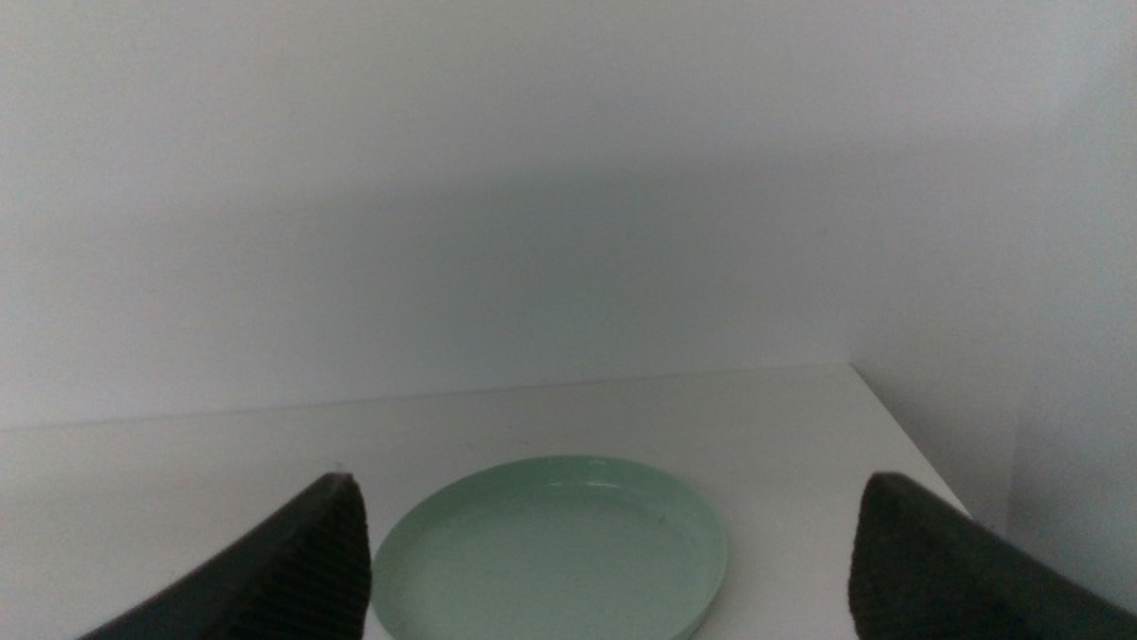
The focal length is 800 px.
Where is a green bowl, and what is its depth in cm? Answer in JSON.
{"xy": [562, 548], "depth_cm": 45.7}
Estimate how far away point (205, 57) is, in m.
0.589
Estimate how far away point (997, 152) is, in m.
0.607
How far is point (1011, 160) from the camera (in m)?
0.609
